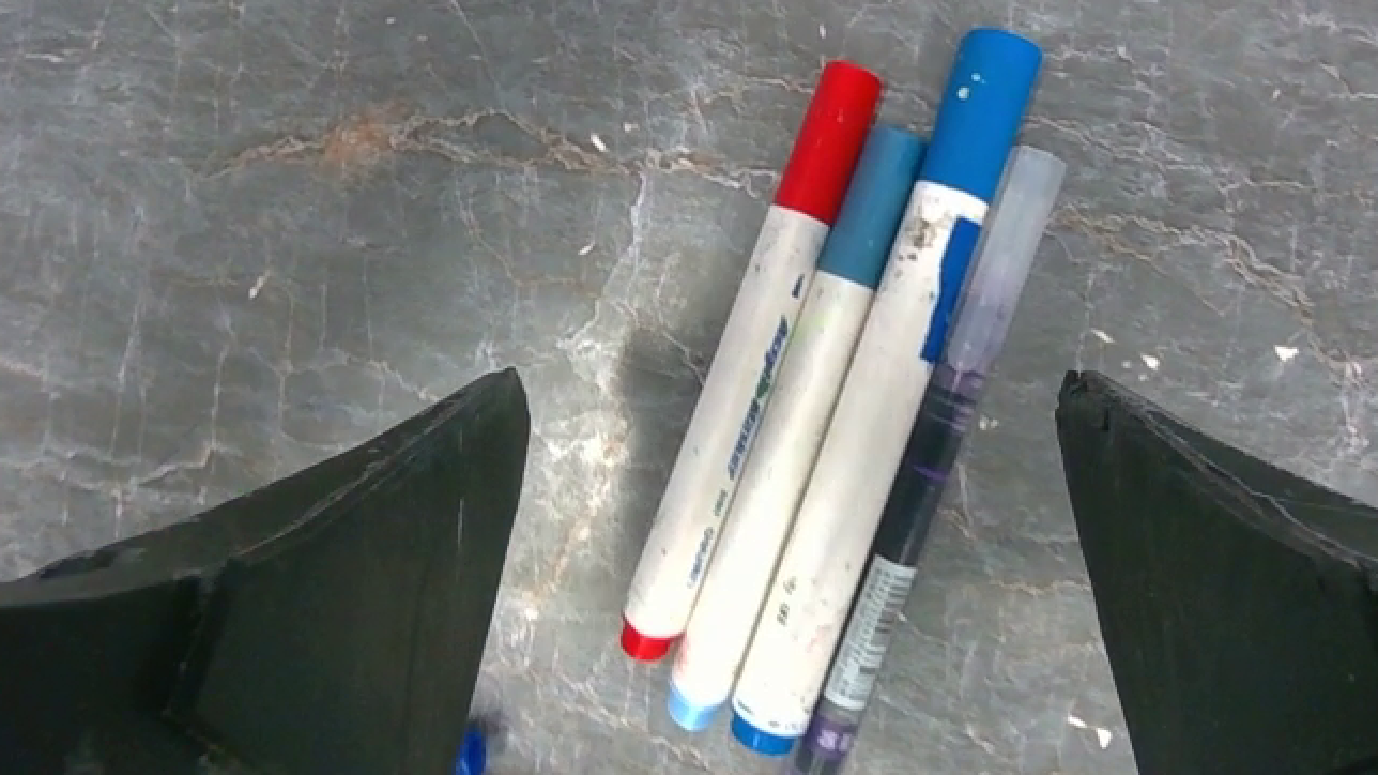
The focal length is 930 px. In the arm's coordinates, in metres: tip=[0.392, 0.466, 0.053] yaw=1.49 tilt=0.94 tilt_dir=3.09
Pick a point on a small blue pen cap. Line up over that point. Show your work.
Small blue pen cap: pixel (854, 255)
Going straight down, the gripper lands at: (800, 381)
Offset right in the image ≈ 0.010 m
Offset up in the image ≈ 0.024 m
Image right, in the arm's axes = (cos(yaw), sin(yaw)) = (cos(1.49), sin(1.49)) = (0.081, 0.997)
Image up, in the arm's axes = (-sin(yaw), cos(yaw)) = (-0.997, 0.081)
Move = offset right × image right + offset up × image up = 0.010 × (0.081, 0.997) + 0.024 × (-0.997, 0.081) = (-0.023, 0.012) m
Goal = tip + move = (0.392, 0.466) + (-0.023, 0.012) = (0.369, 0.478) m
Length of the move = √((-0.023)² + 0.012²) = 0.026 m
Lined up to begin with (within 0.02 m)? 0.026 ≥ 0.02, so no
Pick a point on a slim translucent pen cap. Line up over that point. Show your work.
Slim translucent pen cap: pixel (1036, 170)
Going straight down, the gripper lands at: (800, 381)
Offset right in the image ≈ 0.045 m
Offset up in the image ≈ 0.040 m
Image right, in the arm's axes = (cos(yaw), sin(yaw)) = (cos(1.49), sin(1.49)) = (0.081, 0.997)
Image up, in the arm's axes = (-sin(yaw), cos(yaw)) = (-0.997, 0.081)
Move = offset right × image right + offset up × image up = 0.045 × (0.081, 0.997) + 0.040 × (-0.997, 0.081) = (-0.036, 0.048) m
Goal = tip + move = (0.392, 0.466) + (-0.036, 0.048) = (0.356, 0.514) m
Length of the move = √((-0.036)² + 0.048²) = 0.060 m
Lined up to begin with (within 0.02 m)? 0.060 ≥ 0.02, so no
